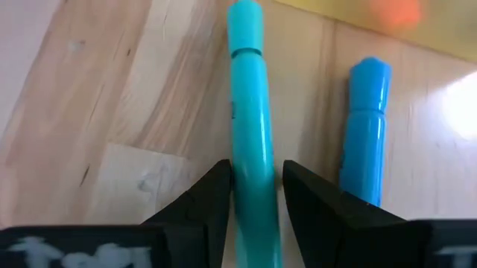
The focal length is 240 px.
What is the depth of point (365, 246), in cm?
5.0
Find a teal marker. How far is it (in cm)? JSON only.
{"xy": [250, 112], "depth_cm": 9.7}
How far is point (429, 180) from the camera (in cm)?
11.5
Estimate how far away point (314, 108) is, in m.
0.115
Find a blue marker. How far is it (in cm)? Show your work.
Pixel: (366, 134)
Opposite edges: (345, 129), (385, 132)
Size in pixels = sqrt((385 - 345)^2 + (132 - 129)^2) = 40 px
Physical size ≈ 1.6 cm
Distance = focal length * physical size / size in pixels = 240 * 1.6 / 40 = 9.6 cm
